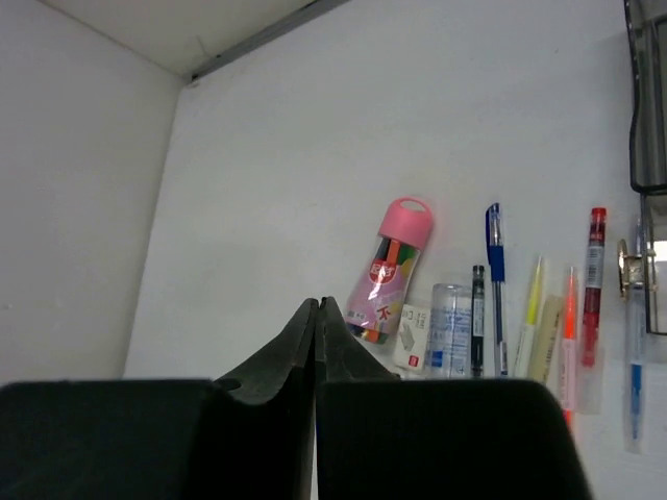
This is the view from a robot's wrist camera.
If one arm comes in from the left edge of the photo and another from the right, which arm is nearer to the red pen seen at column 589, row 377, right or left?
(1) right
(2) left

1

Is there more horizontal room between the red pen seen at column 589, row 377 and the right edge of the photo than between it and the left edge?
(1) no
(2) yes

1

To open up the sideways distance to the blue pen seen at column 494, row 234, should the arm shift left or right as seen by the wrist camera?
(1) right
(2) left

2

